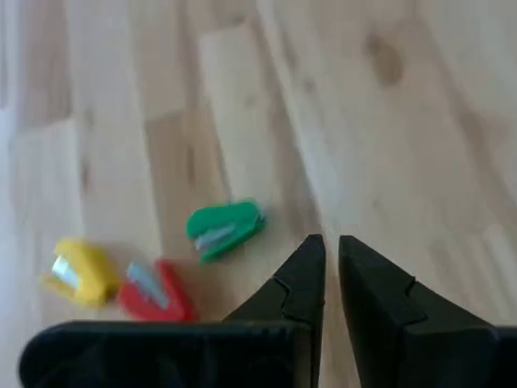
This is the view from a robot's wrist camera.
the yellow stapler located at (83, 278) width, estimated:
4 cm
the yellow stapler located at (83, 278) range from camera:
17 cm
